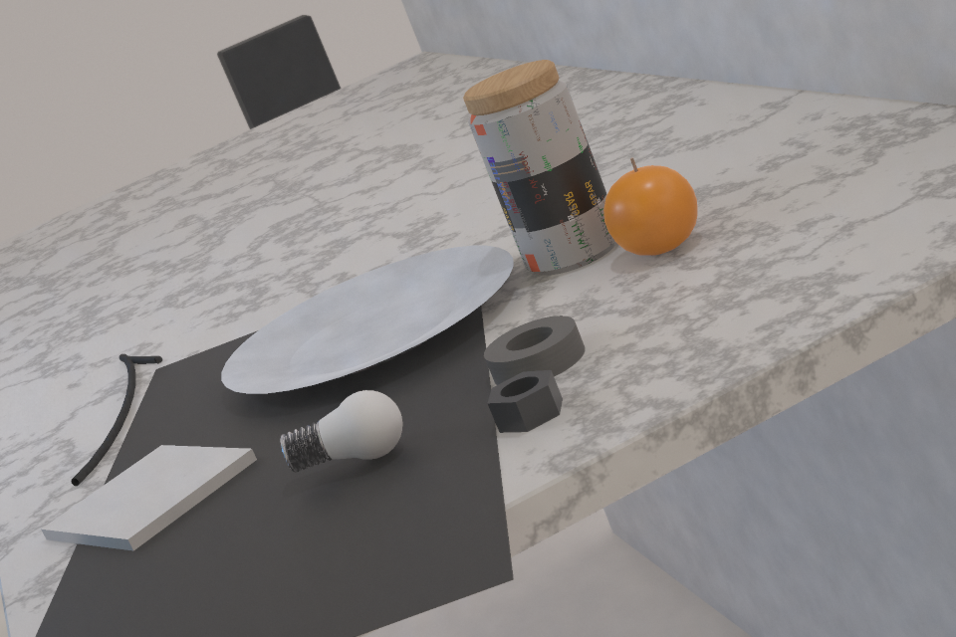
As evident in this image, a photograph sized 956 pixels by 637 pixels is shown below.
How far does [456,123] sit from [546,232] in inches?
27.22

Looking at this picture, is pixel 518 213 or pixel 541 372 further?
pixel 518 213

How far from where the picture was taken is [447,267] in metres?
1.28

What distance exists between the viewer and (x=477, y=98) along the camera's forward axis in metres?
1.16

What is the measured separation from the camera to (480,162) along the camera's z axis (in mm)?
1625

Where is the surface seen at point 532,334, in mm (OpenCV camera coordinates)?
(35, 11, 1050)

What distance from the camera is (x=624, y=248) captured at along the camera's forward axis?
1.15 m

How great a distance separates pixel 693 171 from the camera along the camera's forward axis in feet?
4.30

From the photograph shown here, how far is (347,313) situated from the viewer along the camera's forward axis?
1290 millimetres

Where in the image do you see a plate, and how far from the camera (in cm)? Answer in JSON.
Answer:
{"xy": [366, 319], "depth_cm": 125.6}

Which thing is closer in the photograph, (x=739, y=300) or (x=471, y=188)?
(x=739, y=300)

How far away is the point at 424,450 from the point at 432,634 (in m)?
1.71

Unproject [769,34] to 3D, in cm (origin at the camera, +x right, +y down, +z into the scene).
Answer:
(25.8, -25.2, 142.7)

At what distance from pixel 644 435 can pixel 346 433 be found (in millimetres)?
194

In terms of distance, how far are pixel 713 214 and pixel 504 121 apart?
17.2cm

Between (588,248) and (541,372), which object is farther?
(588,248)

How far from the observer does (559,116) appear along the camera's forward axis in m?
1.16

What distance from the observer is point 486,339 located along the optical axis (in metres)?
1.12
